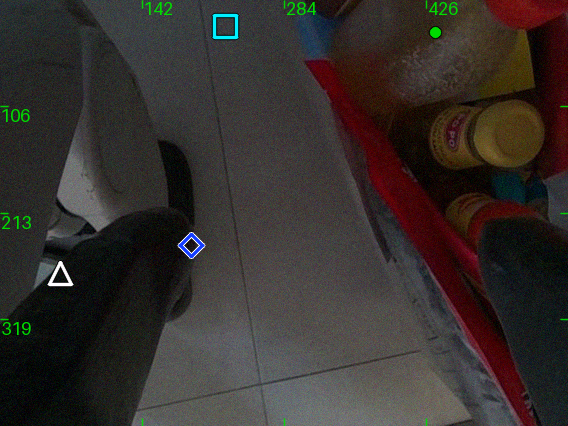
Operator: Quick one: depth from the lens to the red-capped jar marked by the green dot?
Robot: I'd estimate 20.7 centimetres.
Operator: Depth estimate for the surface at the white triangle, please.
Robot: 6.8 centimetres or so.
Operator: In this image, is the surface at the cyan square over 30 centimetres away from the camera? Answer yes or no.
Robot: Yes.
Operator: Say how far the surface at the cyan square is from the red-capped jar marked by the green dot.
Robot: Roughly 39.6 centimetres in a straight line.
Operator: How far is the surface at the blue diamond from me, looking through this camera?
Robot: About 10.1 centimetres.
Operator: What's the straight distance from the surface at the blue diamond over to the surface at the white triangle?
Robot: Roughly 3.6 centimetres.
